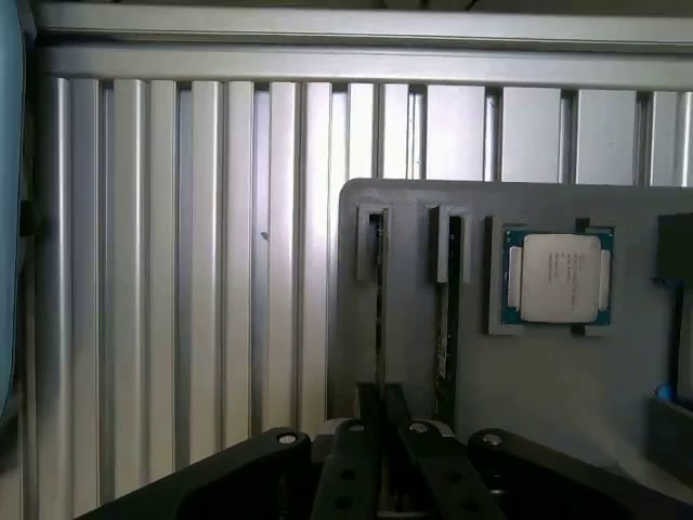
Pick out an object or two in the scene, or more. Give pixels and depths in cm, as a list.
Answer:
- processor chip (558, 277): 20.1 cm
- gray holder (563, 380): 21.6 cm

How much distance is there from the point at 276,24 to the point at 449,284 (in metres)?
0.16

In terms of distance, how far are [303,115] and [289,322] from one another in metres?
0.11

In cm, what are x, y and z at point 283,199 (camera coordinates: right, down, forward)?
(-3.3, -3.4, 22.2)

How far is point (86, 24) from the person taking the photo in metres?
0.21

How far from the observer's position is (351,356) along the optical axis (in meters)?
0.22

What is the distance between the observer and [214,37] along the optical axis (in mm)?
218

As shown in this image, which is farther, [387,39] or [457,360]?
[387,39]

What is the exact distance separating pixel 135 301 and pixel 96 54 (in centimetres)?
12.9

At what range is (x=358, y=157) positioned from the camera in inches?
8.71

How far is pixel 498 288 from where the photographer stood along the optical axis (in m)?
0.20

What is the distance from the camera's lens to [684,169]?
0.22m

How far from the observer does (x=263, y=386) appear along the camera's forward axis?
22.6cm

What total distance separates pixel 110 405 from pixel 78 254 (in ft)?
0.27

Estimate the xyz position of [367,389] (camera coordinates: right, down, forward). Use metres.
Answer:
(0.008, 0.043, 0.149)

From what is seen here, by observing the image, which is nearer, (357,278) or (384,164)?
(357,278)

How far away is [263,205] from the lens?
8.81 inches
